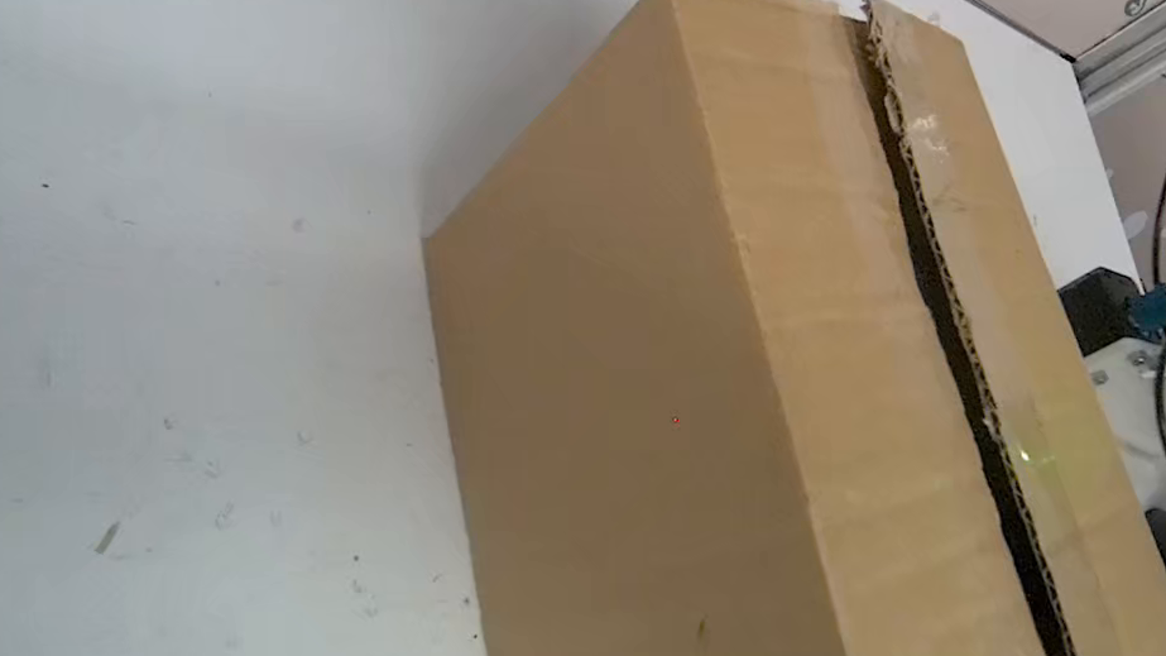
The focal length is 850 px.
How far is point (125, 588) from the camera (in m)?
0.234
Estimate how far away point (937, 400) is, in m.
0.210
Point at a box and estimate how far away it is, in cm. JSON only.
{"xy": [769, 392], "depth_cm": 18.2}
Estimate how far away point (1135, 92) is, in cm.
81.4
